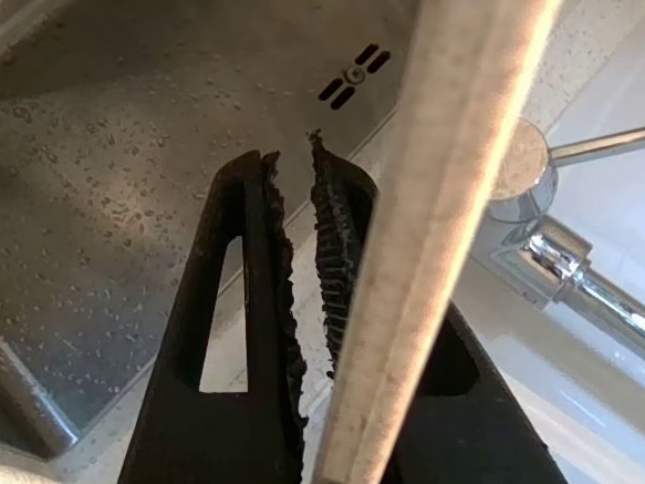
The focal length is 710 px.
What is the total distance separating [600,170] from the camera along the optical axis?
49.5 centimetres

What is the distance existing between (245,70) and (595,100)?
26.0 centimetres

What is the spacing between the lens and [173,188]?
37.4 centimetres

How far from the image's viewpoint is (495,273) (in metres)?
0.42

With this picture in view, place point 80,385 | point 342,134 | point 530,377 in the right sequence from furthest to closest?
point 530,377
point 342,134
point 80,385

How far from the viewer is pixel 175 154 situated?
38.1cm

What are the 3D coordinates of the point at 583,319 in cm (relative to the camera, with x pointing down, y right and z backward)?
(4.5, 15.2, -44.8)

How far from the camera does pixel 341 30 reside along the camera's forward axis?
0.42 m

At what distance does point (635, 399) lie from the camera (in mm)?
441

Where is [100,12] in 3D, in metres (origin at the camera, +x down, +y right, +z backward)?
(-0.139, -0.135, -0.408)

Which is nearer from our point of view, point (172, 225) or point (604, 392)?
point (172, 225)

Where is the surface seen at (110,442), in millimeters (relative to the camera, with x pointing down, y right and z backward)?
(93, -100, -326)

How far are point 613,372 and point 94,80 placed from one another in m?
0.35

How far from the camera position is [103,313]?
347 millimetres

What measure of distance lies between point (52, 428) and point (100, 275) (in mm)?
78

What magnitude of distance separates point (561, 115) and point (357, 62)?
176mm

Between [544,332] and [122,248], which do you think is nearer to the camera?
[122,248]

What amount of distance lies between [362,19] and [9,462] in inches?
11.93

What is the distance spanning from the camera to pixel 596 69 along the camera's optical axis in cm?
52.7

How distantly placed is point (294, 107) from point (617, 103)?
25.1cm

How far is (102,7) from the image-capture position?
16.11 inches

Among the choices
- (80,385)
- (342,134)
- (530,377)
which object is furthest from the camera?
(530,377)
